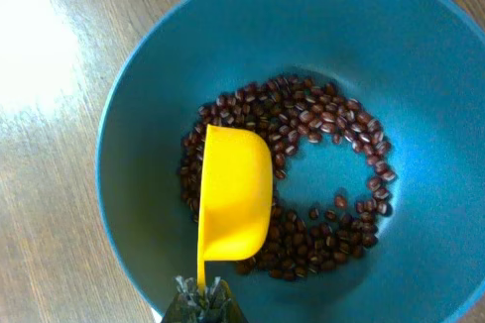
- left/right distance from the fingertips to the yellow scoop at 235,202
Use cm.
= 1.1 to the right
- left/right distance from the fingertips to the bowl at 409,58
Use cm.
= 9.6 to the right
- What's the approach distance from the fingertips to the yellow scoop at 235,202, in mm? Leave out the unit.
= 46
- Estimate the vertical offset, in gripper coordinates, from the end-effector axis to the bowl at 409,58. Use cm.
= 5.9 up
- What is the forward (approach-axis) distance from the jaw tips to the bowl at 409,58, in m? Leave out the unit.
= 0.093
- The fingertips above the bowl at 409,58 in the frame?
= no
